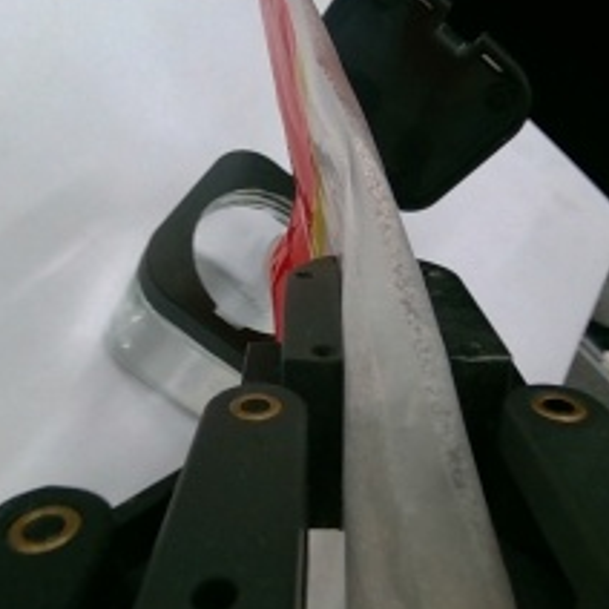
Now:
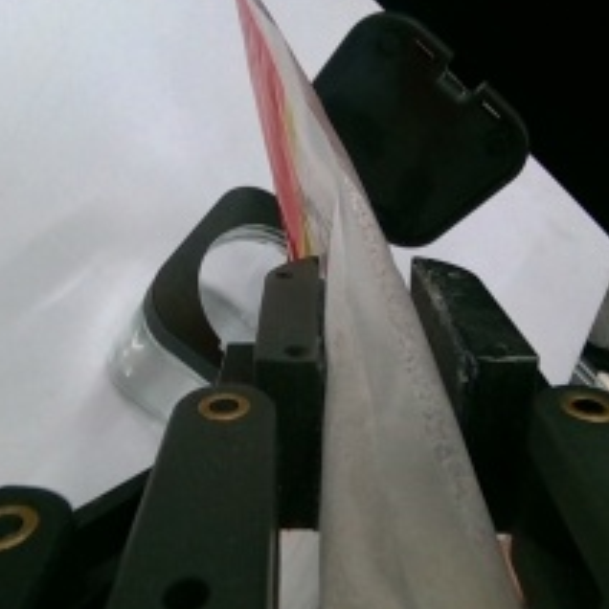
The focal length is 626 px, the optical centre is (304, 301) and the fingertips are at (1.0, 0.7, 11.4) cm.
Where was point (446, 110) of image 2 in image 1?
[445, 64]
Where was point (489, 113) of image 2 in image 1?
[490, 66]
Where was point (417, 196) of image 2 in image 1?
[418, 157]
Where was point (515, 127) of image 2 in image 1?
[517, 81]
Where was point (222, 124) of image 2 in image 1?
[218, 90]
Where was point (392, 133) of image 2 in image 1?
[389, 91]
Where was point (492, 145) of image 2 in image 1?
[493, 99]
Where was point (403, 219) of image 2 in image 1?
[404, 182]
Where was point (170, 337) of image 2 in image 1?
[168, 305]
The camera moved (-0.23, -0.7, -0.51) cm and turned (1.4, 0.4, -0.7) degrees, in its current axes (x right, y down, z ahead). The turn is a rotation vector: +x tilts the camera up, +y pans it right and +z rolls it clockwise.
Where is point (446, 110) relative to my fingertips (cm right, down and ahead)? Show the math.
Same point in image 1: (445, 64)
Lens distortion: small
Without the rotation = (445, 64) rotated by (-1.4, -0.4, 0.7) degrees = (442, 83)
Shift in y = 83 - 110 = -27 px
Pixels from centre = 83 - 301 = -218 px
Depth = (focal length * move down - pixels from centre * move ahead) / shift = (626 * (-0.7) - (-218) * (-0.51)) / (-27) = (-438.2 - 111.18) / (-27) = -549.38 / (-27) = 20.3 cm
Right of the camera = (x - centre x) * depth / focal length = (446 - 304) * 20.3 / 626 = 4.6 cm
Down from the camera = (y - centre y) * depth / focal length = (110 - 301) * 20.3 / 626 = -6.2 cm
Offset = (right, down, depth) - fingertips = (4.6, -6.2, 20.3) - (1.0, 0.7, 11.4) = (3.6, -6.9, 8.9) cm
Would closing now pinch that exact spot? no
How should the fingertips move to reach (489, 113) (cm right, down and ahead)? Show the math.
Same point in image 1: (490, 66)
Lens distortion: small
Without the rotation = (490, 66) rotated by (-1.4, -0.4, 0.7) degrees = (486, 86)
Shift in y = 86 - 113 = -27 px
Pixels from centre = 86 - 301 = -215 px
Depth = (focal length * move down - pixels from centre * move ahead) / shift = (626 * (-0.7) - (-215) * (-0.51)) / (-27) = (-438.2 - 109.65) / (-27) = -547.85 / (-27) = 20.3 cm
Right of the camera = (x - centre x) * depth / focal length = (489 - 304) * 20.3 / 626 = 6.0 cm
Down from the camera = (y - centre y) * depth / focal length = (113 - 301) * 20.3 / 626 = -6.1 cm
Offset = (right, down, depth) - fingertips = (6.0, -6.1, 20.3) - (1.0, 0.7, 11.4) = (5.0, -6.8, 8.9) cm
Would closing now pinch that exact spot? no
